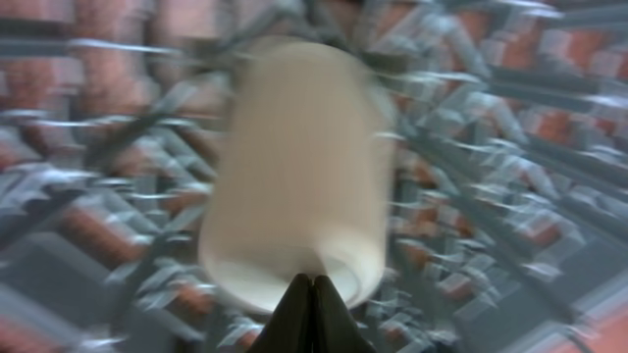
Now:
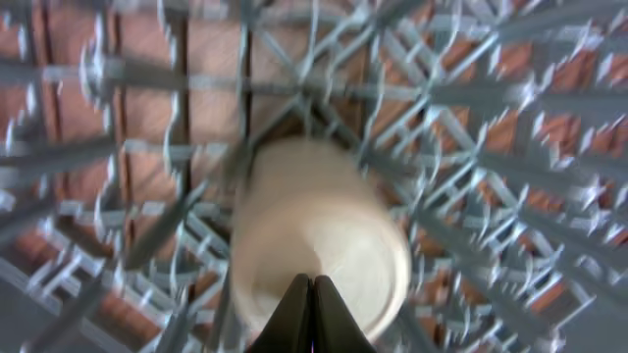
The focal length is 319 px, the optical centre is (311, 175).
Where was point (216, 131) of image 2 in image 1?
[189, 30]
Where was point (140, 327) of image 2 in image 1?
[114, 246]
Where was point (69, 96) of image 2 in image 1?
out of view
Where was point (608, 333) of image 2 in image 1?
[586, 267]
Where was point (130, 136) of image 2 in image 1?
[88, 30]
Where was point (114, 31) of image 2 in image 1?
out of view
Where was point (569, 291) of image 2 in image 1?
[554, 229]
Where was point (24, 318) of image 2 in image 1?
out of view
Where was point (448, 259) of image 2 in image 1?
[438, 189]
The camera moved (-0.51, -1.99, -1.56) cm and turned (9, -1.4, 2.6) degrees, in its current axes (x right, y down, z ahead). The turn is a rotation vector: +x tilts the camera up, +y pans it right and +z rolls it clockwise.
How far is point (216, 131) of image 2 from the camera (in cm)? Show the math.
Same point in image 1: (189, 30)
Lens distortion: small
Corrected for the turn = (189, 30) rotated by (-9, 1.4, -2.6) degrees = (199, 93)
Disparity in y = 93 - 131 = -38 px
Pixels from centre = 93 - 175 = -82 px
Depth = (focal length * move down - pixels from centre * move ahead) / disparity = (319 * (-1.99) - (-82) * (-1.56)) / (-38) = (-634.81 - 127.92) / (-38) = -762.73 / (-38) = 20.1 cm
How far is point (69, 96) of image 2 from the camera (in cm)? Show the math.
Same point in image 1: out of view, so can't triangulate
Estimated depth: about 18.4 cm
